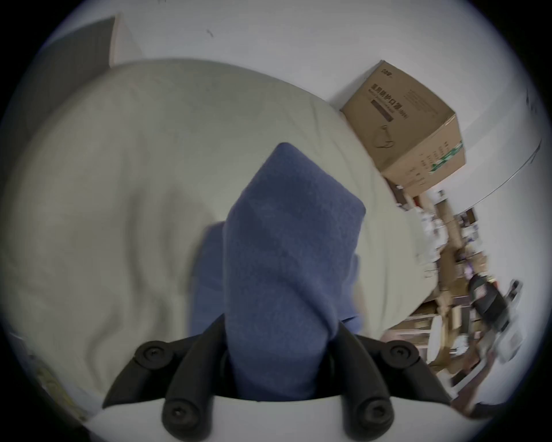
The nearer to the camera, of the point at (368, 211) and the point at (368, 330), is the point at (368, 330).
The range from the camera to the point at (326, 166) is 17 in.
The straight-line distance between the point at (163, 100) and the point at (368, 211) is 26 in.
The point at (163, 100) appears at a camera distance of 11 in.
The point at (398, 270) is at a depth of 16 in.
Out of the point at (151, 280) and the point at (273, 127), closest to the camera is the point at (151, 280).
